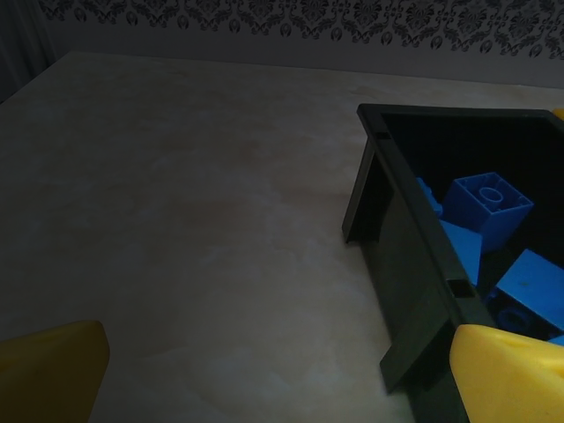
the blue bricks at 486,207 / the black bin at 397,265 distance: 7.4 centimetres
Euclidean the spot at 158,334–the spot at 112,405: 3.6 centimetres
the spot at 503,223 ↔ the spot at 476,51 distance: 32.1 centimetres
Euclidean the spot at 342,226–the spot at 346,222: 1.1 centimetres
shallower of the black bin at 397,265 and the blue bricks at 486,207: The black bin
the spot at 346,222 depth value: 22.4 centimetres
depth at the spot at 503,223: 19.0 centimetres
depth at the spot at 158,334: 17.4 centimetres
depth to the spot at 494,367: 7.7 centimetres
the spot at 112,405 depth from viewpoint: 14.9 centimetres
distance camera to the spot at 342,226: 23.4 centimetres
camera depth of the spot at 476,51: 41.2 centimetres
